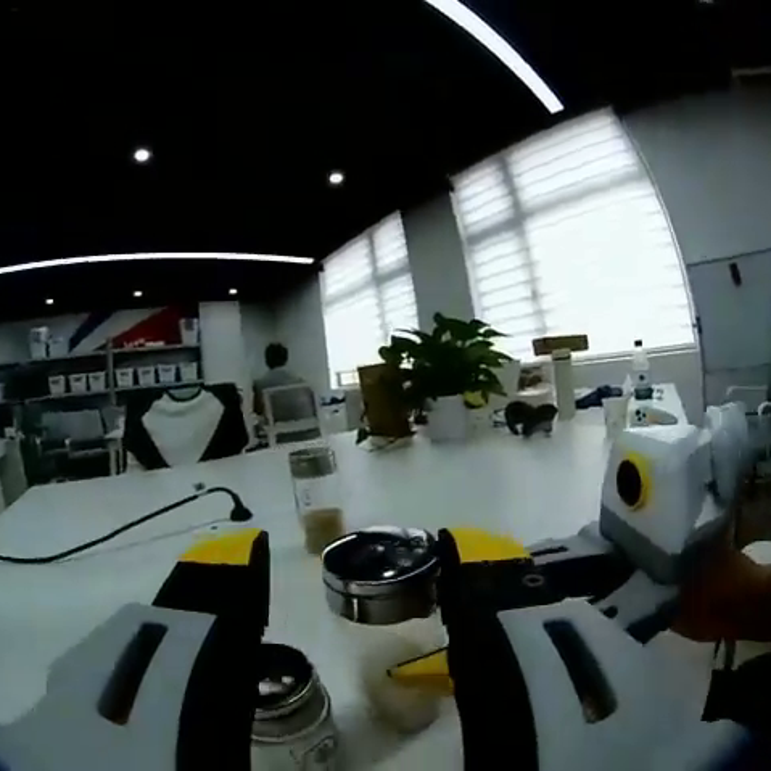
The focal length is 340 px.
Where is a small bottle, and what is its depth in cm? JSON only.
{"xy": [641, 366], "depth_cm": 77.7}
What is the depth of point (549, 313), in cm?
211.2
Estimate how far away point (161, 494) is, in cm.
63.0
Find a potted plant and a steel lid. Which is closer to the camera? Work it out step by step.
Potted plant: pixel (448, 366), depth ≈ 91.3 cm
Steel lid: pixel (372, 562), depth ≈ 12.4 cm
Depths: 12.4 < 91.3
Answer: steel lid
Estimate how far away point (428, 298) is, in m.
3.00
